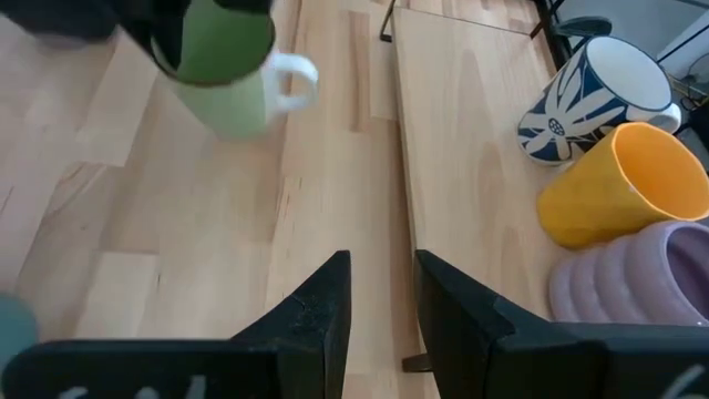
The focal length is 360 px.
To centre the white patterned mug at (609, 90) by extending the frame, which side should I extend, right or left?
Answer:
Right.
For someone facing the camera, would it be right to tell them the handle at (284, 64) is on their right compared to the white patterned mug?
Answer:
Yes.
